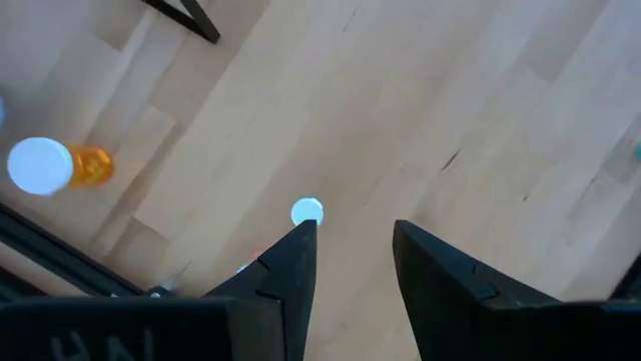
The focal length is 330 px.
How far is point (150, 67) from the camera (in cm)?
31.6
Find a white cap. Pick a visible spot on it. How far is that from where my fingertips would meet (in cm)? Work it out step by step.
Where the fingertips would meet: pixel (353, 240), depth ~ 11.0 cm
White cap: pixel (41, 161), depth ~ 25.5 cm
Ahead = object depth - fingertip depth = 25.5 - 11.0 = 14.5 cm
Right of the fingertips ~ -23.4 cm
Down from the fingertips ~ -3.6 cm
Straight-line distance = sqrt(ahead**2 + right**2 + down**2) = sqrt(14.5**2 + (-23.4)**2 + (-3.6)**2) = 27.8 cm
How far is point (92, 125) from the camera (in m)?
0.32
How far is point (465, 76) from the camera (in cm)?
32.7
